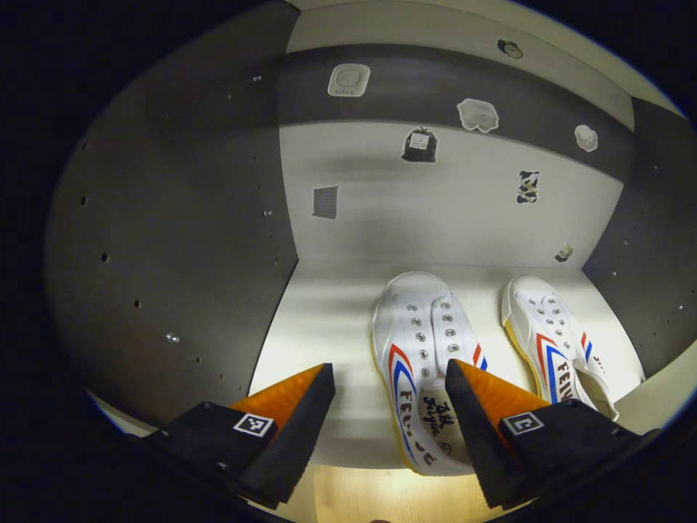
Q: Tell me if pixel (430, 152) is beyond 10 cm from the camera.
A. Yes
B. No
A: A
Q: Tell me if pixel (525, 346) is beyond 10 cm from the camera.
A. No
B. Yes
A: B
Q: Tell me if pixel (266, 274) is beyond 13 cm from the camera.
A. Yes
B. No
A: A
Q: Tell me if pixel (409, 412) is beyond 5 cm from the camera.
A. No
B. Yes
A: B
